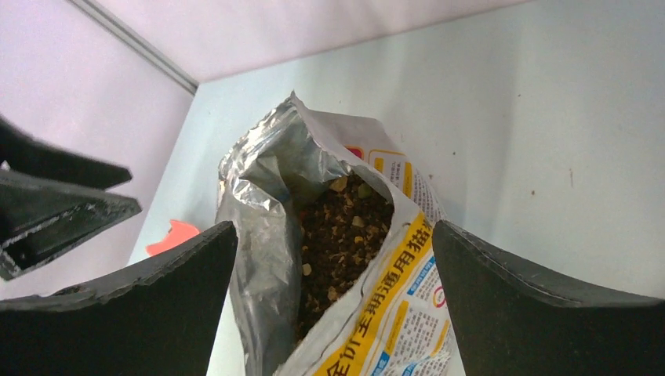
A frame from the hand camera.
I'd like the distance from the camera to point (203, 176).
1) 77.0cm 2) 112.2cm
1
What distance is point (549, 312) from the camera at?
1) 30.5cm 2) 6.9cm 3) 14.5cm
2
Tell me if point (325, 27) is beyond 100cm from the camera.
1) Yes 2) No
2
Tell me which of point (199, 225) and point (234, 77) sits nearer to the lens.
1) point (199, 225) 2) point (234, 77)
1
